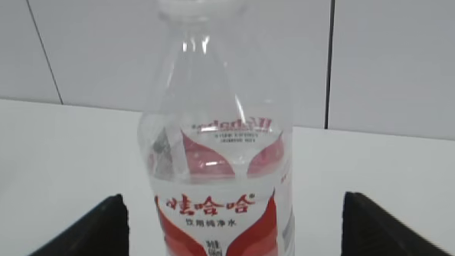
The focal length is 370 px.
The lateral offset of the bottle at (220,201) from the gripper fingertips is 0.4 cm to the left.
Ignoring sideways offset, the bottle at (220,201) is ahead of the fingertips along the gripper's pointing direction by 2.2 cm.
